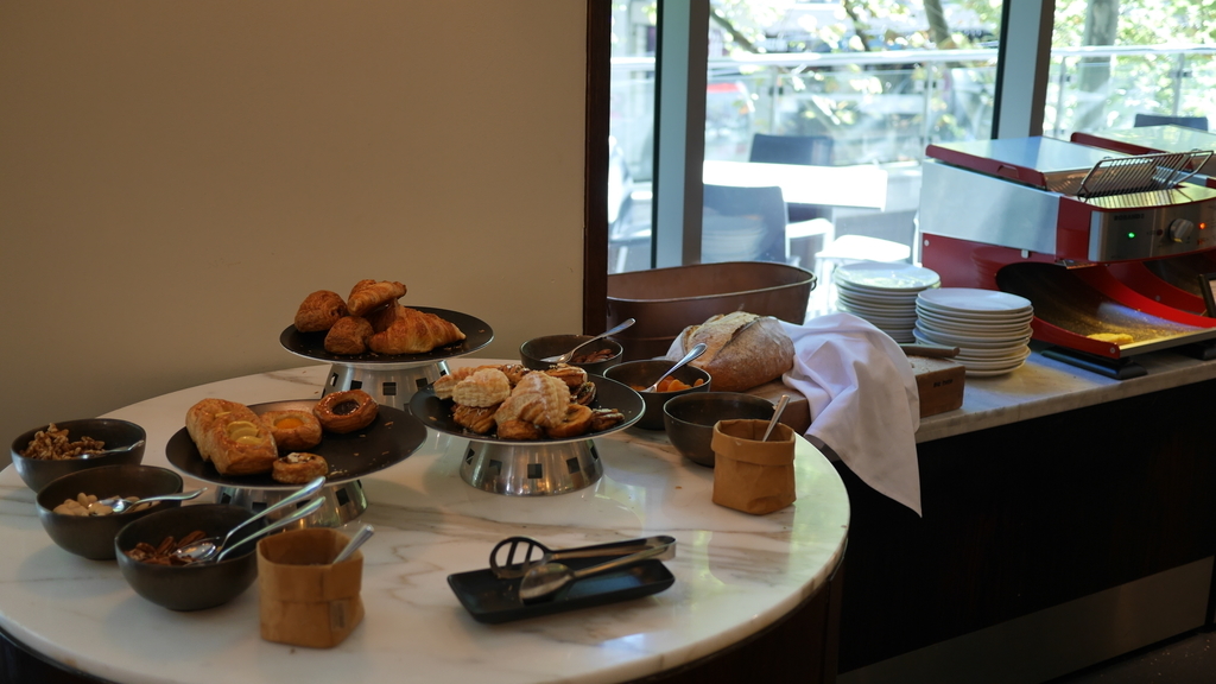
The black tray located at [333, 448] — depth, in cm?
181.2
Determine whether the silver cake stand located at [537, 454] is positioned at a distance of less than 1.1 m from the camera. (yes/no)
no
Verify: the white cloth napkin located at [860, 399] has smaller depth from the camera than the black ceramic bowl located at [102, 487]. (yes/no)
no
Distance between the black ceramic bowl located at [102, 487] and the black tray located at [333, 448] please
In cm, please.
26.5
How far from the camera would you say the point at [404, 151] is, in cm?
235.7
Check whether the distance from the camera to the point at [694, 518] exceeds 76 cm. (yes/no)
yes
